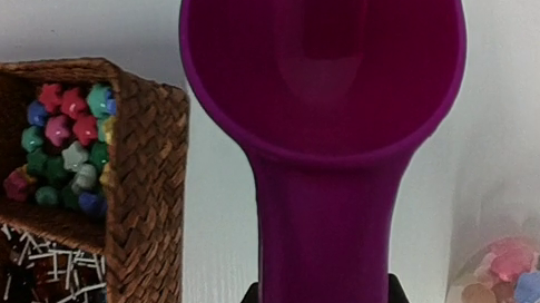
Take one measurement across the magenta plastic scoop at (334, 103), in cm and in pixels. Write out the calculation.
Physical size ~ 4.4 cm
Opposite edges: (202, 103), (451, 103)
Size in the image = 451 - 202 = 249 px
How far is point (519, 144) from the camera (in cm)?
20.5
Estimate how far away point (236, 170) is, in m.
0.22
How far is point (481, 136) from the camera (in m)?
0.21
